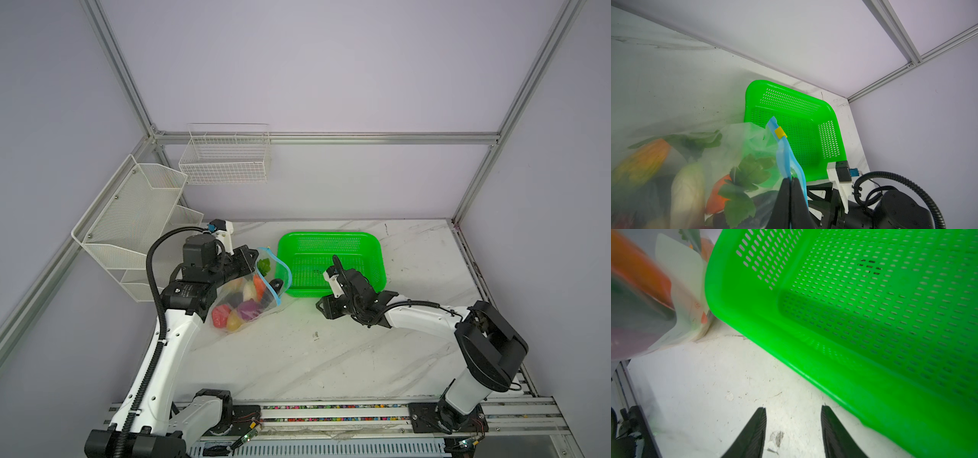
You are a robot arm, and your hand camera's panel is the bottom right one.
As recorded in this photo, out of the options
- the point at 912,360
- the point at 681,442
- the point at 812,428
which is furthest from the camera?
the point at 681,442

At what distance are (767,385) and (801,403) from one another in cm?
5.6

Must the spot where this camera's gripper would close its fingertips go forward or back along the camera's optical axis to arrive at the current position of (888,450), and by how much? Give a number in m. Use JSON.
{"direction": "forward", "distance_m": 0.032}

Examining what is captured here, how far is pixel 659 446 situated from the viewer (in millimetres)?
259

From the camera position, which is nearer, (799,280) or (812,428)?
(812,428)

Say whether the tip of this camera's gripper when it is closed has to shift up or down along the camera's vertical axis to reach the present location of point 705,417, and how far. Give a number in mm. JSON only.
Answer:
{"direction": "down", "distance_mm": 78}

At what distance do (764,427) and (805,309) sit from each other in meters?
0.15

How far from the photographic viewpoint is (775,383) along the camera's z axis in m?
0.19

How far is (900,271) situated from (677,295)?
0.27m

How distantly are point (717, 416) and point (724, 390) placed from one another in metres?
0.04

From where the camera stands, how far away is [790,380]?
0.595 feet

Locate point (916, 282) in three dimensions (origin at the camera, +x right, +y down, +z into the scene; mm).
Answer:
(140, -61, 145)

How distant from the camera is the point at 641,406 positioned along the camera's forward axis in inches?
12.39

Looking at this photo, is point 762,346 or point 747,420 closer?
point 762,346

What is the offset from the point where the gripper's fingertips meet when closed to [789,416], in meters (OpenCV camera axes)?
(-0.002, 0.045, 0.077)

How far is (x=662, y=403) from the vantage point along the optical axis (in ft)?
0.93

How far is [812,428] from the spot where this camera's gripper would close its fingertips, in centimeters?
8.5

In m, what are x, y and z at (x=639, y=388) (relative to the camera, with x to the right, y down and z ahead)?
(-0.398, 0.119, 0.336)

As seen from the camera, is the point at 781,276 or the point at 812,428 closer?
the point at 812,428

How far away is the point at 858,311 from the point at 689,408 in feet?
1.10

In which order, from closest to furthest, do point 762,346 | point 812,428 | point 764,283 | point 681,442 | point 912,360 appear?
point 762,346 < point 912,360 < point 812,428 < point 764,283 < point 681,442

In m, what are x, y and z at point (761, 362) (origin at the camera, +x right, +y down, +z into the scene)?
(-0.050, 0.034, 0.207)

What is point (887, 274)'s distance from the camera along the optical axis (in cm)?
15.9

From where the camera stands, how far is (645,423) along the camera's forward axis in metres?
0.28

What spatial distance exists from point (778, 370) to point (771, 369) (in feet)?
0.04

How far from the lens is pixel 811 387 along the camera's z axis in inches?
6.64

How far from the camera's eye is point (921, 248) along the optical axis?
0.492ft
